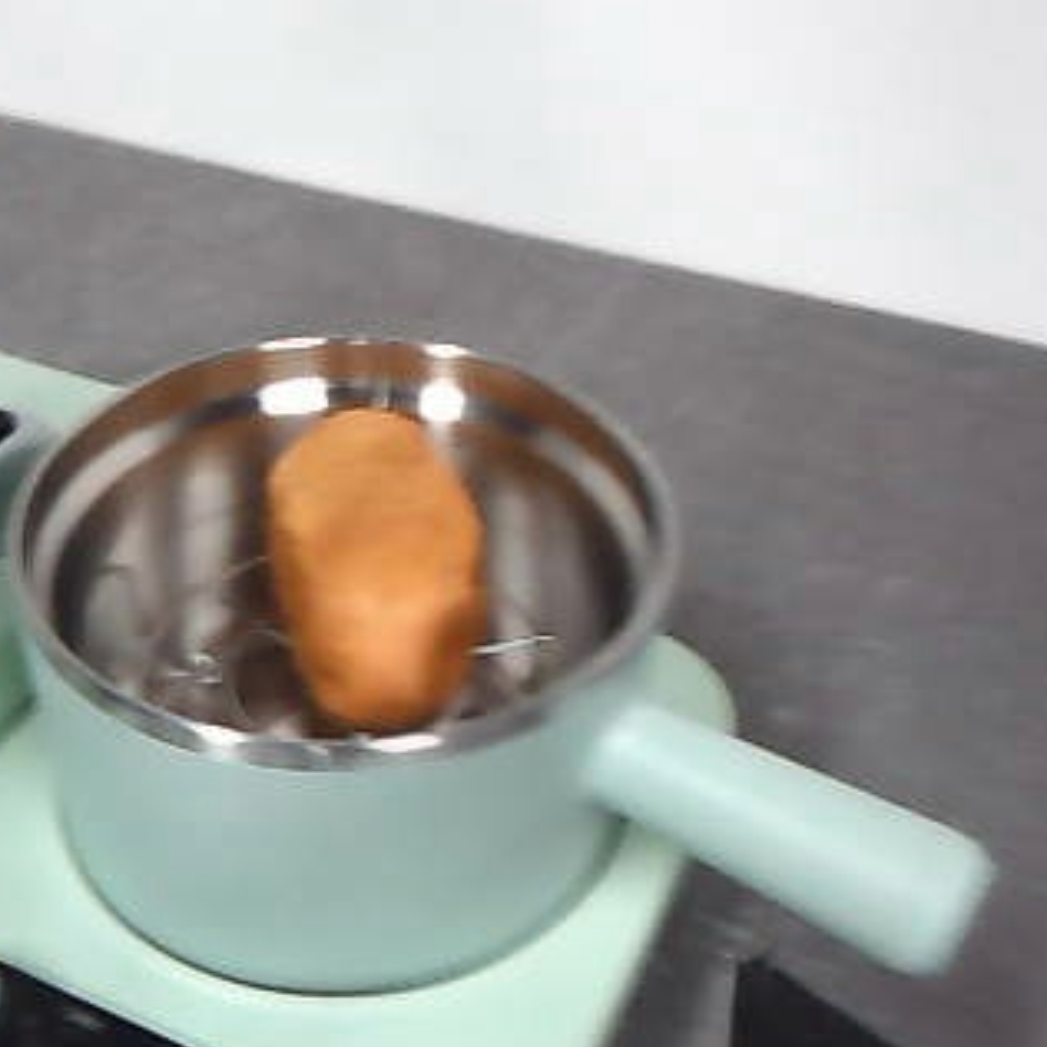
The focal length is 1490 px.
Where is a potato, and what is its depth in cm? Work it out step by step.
Position in the image: (379, 564)
Edge pixels: (271, 577), (483, 565)
Size in pixels = sqrt((483 - 271)^2 + (577 - 565)^2) = 212 px
Physical size ≈ 5.3 cm
Distance from the camera = focal length * physical size / size in pixels = 1490 * 5.3 / 212 = 37.2 cm
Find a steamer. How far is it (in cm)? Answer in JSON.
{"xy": [329, 780], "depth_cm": 30.1}
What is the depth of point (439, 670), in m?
0.353
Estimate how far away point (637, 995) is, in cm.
42.1
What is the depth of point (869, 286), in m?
0.696
